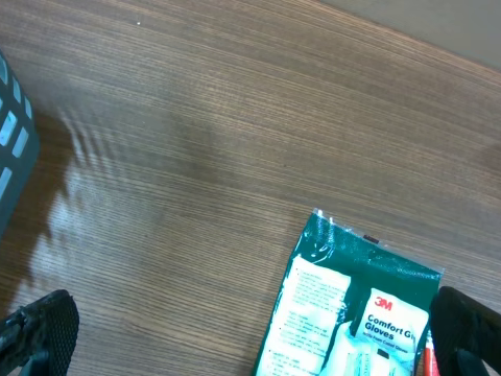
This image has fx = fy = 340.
**Question:** As the gripper's camera sees it, which way, up or down, to aim at the green package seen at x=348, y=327?
**Answer:** Down.

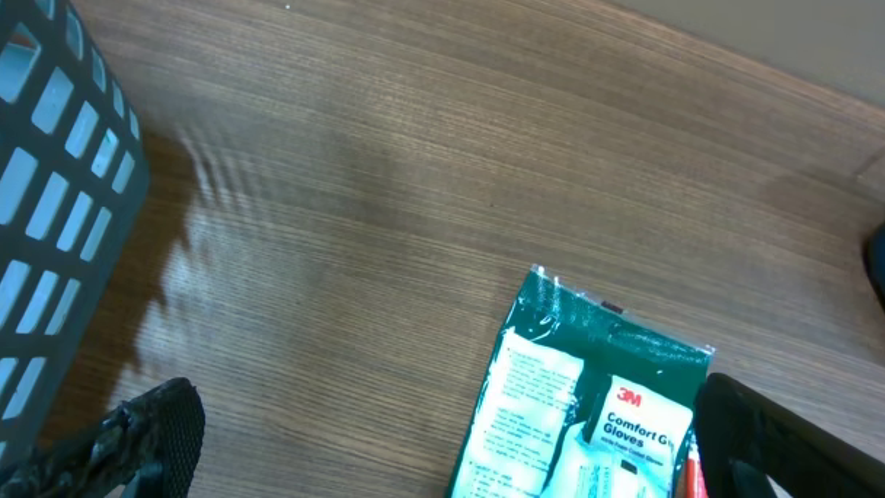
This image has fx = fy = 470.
**Question:** As the gripper's camera sees it, which way, up or down, to aim at the green package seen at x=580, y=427?
**Answer:** Down.

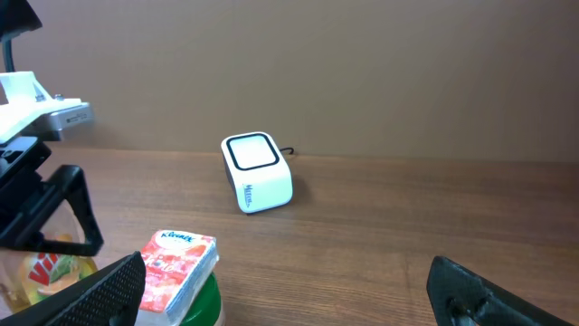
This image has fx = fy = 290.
**Question:** As the gripper's camera sees it, which way, up or down, to aim at the bottle seen at x=37, y=273?
**Answer:** Down.

